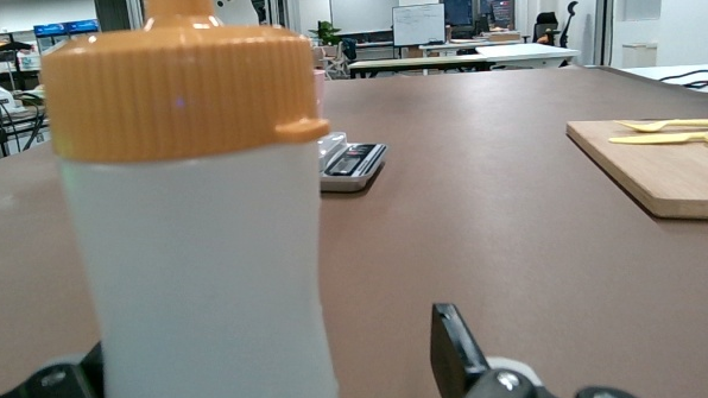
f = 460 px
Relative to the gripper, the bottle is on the left.
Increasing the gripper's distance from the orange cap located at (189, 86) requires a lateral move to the right.
